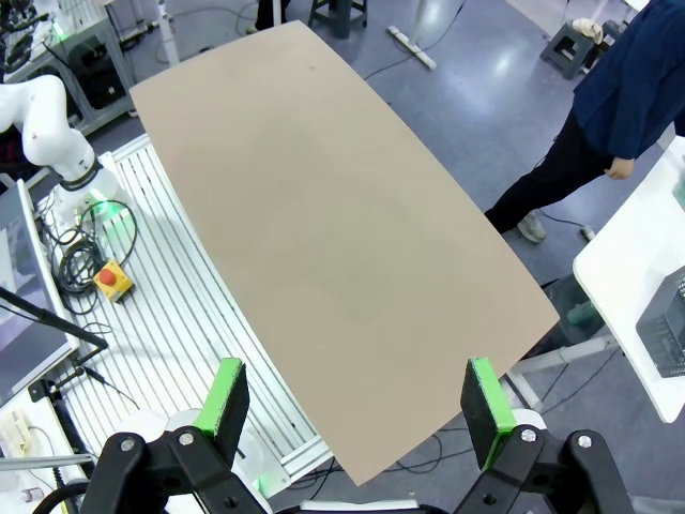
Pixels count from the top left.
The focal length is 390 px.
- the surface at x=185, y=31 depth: 232 cm.
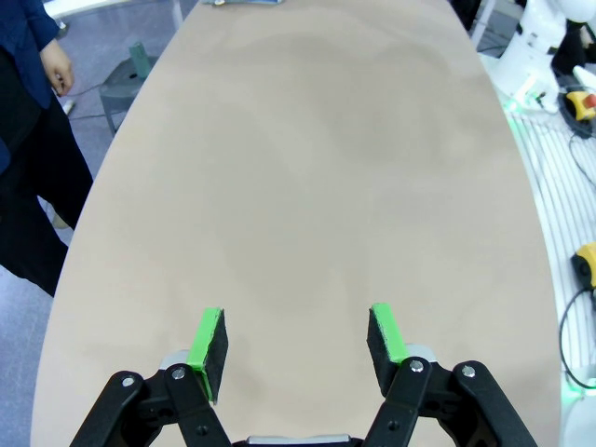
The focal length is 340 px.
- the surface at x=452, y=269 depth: 35 cm.
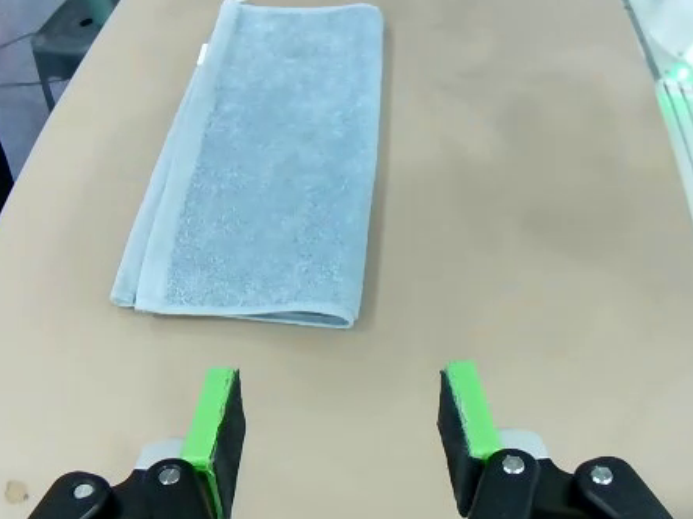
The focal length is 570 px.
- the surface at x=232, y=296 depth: 39 cm.
